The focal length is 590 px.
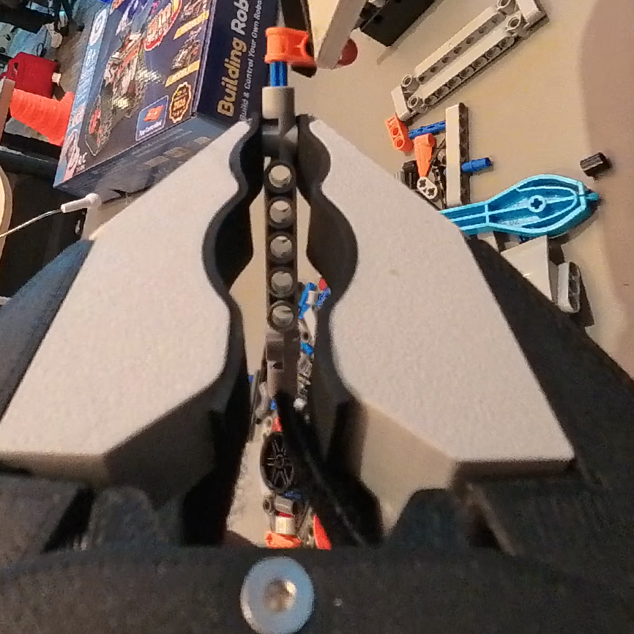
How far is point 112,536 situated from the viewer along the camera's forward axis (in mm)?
61

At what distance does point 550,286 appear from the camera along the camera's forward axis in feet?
0.769

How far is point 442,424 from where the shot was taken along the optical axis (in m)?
0.072

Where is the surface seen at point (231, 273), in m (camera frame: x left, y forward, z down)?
(0.016, 0.107, -0.009)

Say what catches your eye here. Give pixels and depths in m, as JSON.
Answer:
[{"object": "orange connector", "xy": [285, 46], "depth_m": 0.135}, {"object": "dark grey holed beam", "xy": [279, 233], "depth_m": 0.134}, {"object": "printed kit box", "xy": [181, 32], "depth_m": 0.424}]

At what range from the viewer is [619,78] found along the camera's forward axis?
0.233 m

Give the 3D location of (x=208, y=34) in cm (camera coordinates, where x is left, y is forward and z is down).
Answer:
(8.0, 39.2, -20.8)

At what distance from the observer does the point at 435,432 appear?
0.234 feet

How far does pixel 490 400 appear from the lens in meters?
0.075

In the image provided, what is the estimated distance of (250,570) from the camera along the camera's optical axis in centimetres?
5.7

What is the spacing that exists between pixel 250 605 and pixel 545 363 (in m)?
0.045

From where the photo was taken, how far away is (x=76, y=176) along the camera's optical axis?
569 millimetres
